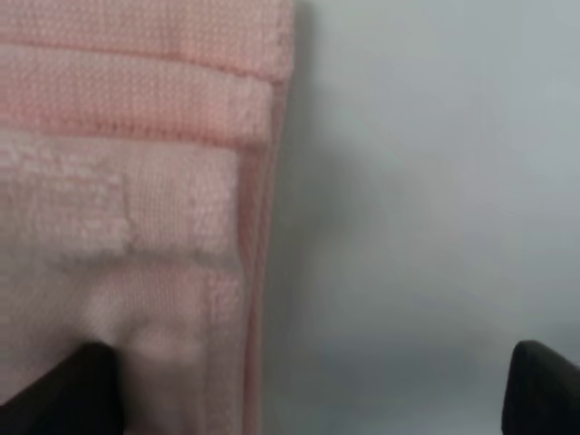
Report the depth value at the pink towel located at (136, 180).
9.6 centimetres

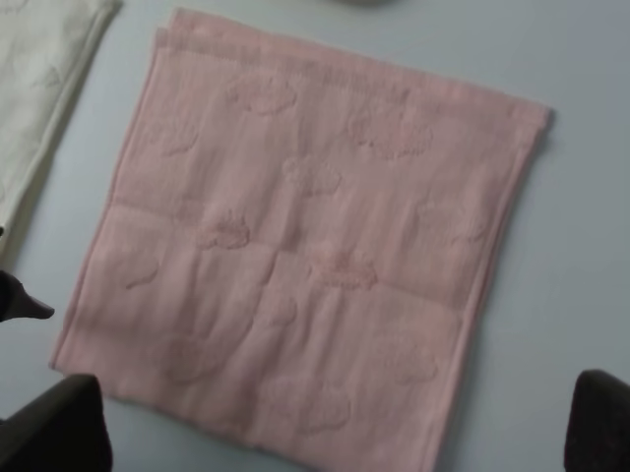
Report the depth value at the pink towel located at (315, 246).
37.4 centimetres

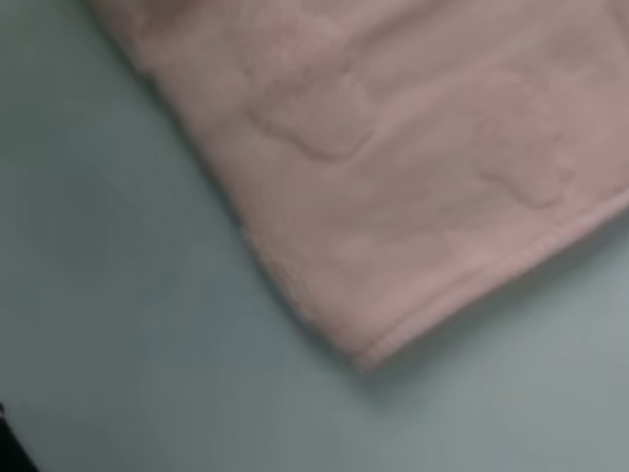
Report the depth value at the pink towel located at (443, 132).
26.5 centimetres

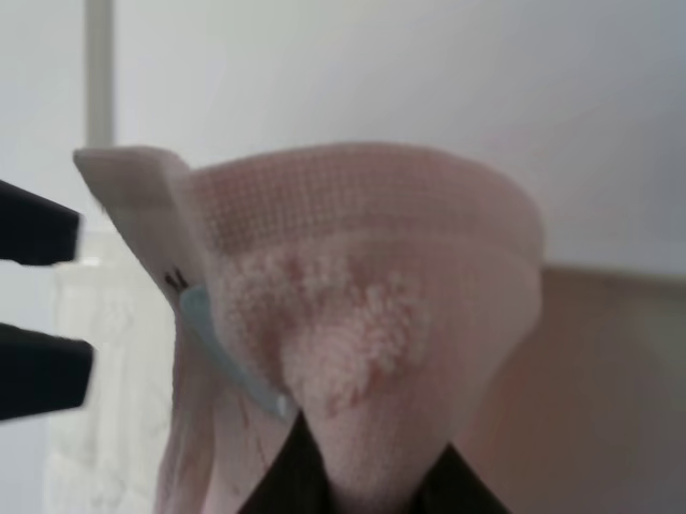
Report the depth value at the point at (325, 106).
22.6 centimetres

